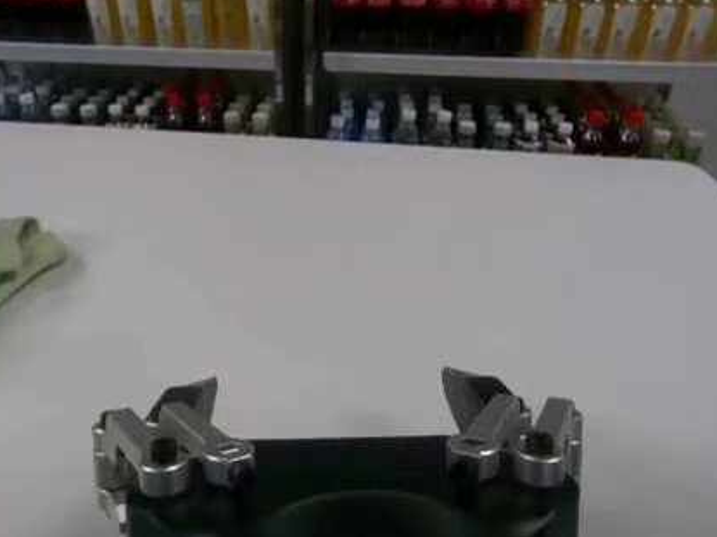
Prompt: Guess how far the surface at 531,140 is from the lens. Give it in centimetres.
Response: approximately 134.1 centimetres

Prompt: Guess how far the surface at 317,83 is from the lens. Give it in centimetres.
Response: approximately 124.8 centimetres

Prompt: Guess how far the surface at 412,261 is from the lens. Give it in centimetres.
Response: approximately 43.6 centimetres

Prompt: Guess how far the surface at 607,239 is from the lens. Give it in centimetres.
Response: approximately 47.4 centimetres

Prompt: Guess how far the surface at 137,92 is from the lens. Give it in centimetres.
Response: approximately 147.7 centimetres

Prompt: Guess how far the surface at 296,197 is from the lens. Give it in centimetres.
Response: approximately 51.0 centimetres

